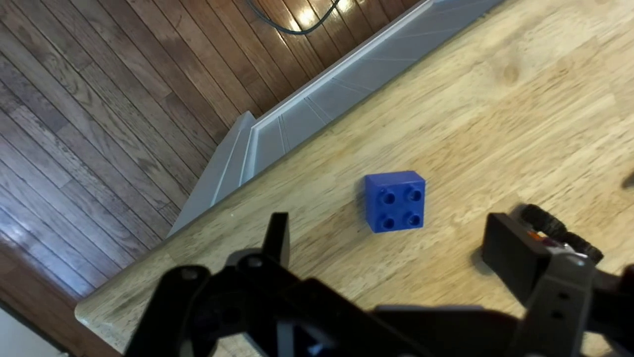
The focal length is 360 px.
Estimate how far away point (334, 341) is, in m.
0.078
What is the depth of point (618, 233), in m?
0.274
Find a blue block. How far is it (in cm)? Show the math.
Position in the image: (395, 189)
Edge pixels: (393, 172), (398, 230)
Apparent span = √((398 - 393)² + (230 - 172)²) = 58 px
Actual span ≈ 3.4 cm
Depth = focal length · actual span / apparent span = 360 · 3.4 / 58 = 21.1 cm
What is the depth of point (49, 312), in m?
1.239
